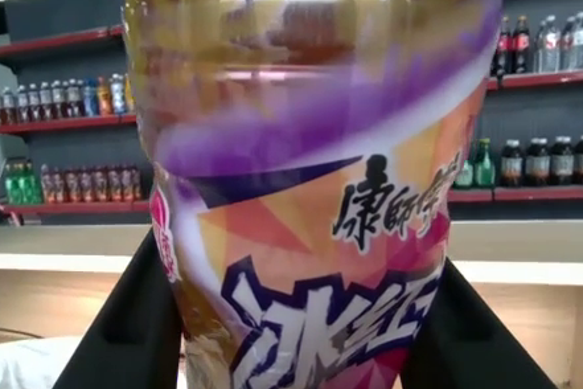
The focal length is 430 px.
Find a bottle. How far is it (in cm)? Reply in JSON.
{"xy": [562, 150], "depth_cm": 158.1}
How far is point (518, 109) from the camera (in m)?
1.702
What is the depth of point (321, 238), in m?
0.066
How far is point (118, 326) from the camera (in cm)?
8.4
